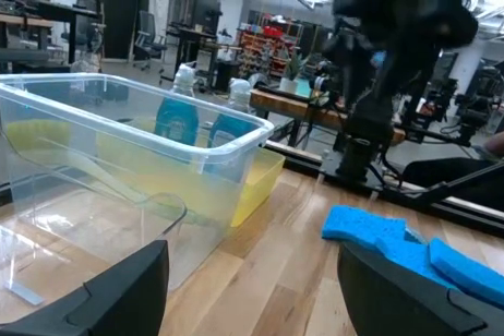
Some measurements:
how far till the fingertips are even with the bottle at column 178, row 116
[A] 20.3 cm
[B] 66.0 cm
[C] 36.6 cm
[D] 11.2 cm
-> C
tool tip to the blue sponge at column 474, row 277, distance please
[A] 7.6 cm
[B] 35.0 cm
[C] 16.3 cm
-> B
how far is the bottle at column 178, row 116 off the gripper line vertically in the hand cam
Answer in cm.
-> up: 0.1 cm
